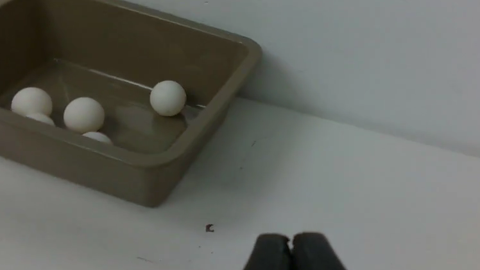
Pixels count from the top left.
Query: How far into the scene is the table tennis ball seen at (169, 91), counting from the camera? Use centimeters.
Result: 64.0 cm.
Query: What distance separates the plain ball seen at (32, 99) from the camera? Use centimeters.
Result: 61.0 cm.
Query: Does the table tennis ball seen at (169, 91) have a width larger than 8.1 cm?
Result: No.
